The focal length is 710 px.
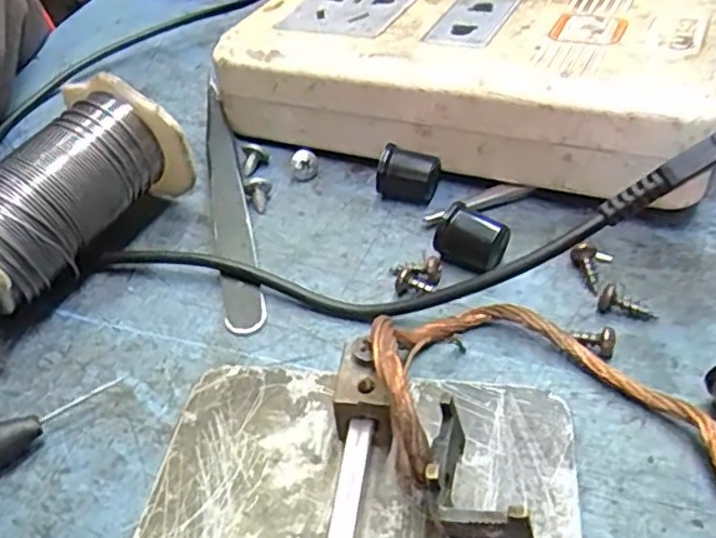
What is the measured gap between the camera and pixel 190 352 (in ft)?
0.55

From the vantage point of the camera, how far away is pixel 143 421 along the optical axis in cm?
15.4

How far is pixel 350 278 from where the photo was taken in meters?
0.18

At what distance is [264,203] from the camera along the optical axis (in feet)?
0.68

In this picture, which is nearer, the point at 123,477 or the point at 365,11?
the point at 123,477

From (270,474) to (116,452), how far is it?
36 millimetres

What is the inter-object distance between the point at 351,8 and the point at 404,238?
0.08 m

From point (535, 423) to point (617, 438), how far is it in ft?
0.06

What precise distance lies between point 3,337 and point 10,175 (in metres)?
0.04

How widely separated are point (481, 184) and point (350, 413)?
9.3 cm

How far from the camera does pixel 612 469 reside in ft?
0.45

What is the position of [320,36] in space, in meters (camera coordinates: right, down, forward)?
(-0.011, -0.069, 0.211)

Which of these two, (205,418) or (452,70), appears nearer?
(205,418)

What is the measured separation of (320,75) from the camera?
0.20 m

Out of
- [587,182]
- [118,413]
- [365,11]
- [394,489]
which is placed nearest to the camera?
[394,489]

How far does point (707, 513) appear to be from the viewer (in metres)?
0.13

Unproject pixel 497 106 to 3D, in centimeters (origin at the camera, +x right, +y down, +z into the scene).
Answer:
(3.6, -4.2, 18.2)

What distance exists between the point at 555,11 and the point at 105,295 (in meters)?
0.15

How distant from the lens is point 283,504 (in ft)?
0.43

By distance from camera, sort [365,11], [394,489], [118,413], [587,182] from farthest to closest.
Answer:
1. [365,11]
2. [587,182]
3. [118,413]
4. [394,489]

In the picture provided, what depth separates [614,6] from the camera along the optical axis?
0.20 meters

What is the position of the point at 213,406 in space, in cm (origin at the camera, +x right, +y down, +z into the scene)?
(-3.1, 2.9, 15.0)

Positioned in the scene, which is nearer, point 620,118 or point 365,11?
point 620,118
